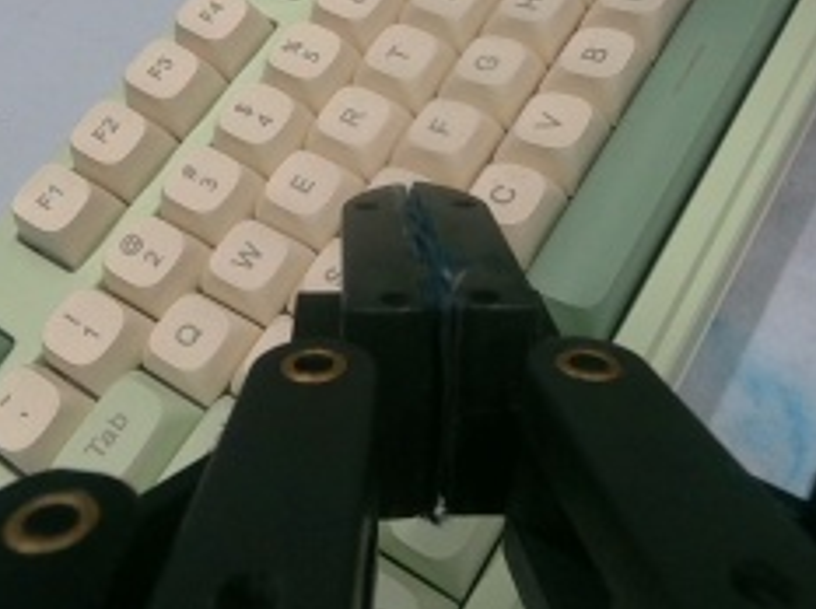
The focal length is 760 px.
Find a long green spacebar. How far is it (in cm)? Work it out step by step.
Position in the image: (593, 264)
Opposite edges: (649, 77), (727, 123)
Size in the image = √((727 − 649)² + (123 − 77)²) = 91 px
Actual size ≈ 1.7 cm
Distance from the camera = focal length × actual size ÷ size in the image = 760 × 1.7 ÷ 91 = 14.2 cm
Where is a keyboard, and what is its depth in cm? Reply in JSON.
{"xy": [555, 47], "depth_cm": 16.1}
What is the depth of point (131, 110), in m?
0.166
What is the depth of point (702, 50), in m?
0.148
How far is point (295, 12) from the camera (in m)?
0.183
